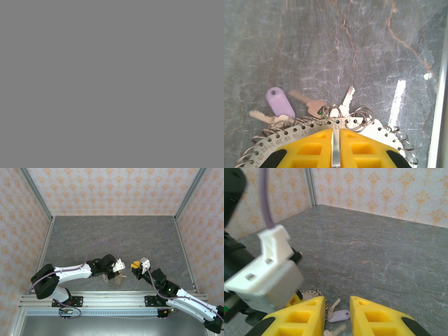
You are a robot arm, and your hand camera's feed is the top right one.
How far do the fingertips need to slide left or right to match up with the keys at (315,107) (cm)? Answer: Approximately 2.5 cm left.
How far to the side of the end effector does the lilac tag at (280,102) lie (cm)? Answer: For the lilac tag at (280,102): 6.9 cm left.
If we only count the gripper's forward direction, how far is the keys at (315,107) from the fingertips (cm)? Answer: The keys at (315,107): 7.0 cm.
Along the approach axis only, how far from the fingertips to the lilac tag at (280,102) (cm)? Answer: 7.3 cm along the approach axis.
